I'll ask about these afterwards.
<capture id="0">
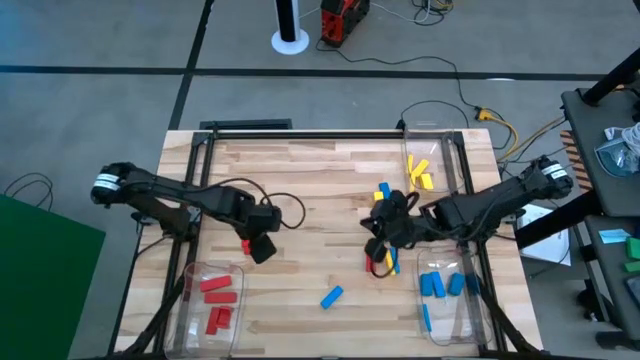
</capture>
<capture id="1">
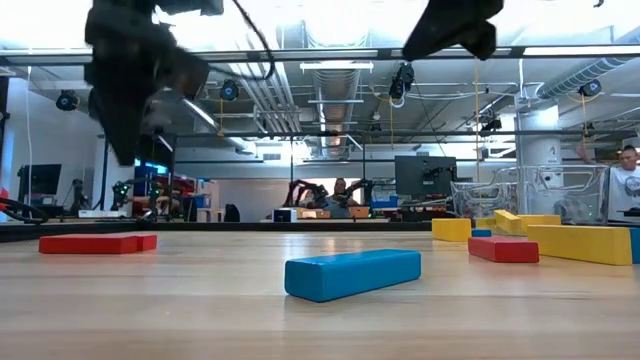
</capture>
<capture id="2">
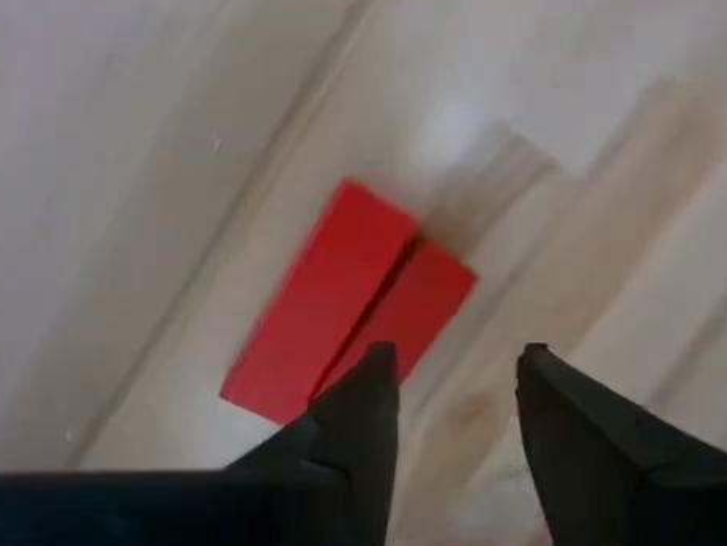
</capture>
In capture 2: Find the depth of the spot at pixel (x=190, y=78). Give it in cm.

About 17.3cm.

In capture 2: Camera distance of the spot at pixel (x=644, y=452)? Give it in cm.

Depth: 5.9cm.

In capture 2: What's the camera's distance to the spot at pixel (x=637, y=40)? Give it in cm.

Depth: 17.7cm.

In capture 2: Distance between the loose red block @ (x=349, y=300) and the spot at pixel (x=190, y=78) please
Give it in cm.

Roughly 9.0cm in a straight line.

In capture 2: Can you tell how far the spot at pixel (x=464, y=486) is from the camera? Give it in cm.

Looks like 22.4cm.

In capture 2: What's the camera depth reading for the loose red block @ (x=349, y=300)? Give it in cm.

Approximately 18.2cm.

